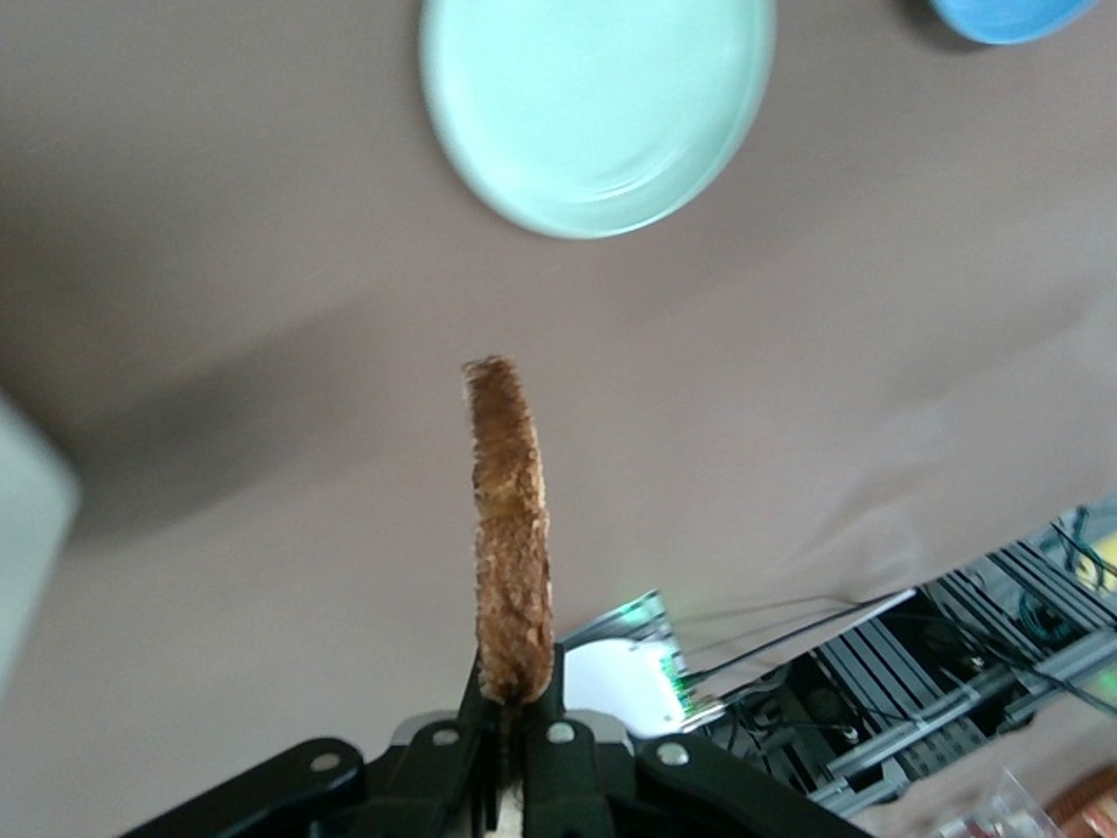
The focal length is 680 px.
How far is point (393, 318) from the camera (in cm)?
44.3
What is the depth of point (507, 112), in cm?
39.1
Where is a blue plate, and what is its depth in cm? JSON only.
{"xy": [1014, 27], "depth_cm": 45.2}
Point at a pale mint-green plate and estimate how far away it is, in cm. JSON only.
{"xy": [587, 114], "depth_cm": 40.8}
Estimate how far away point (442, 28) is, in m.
0.345
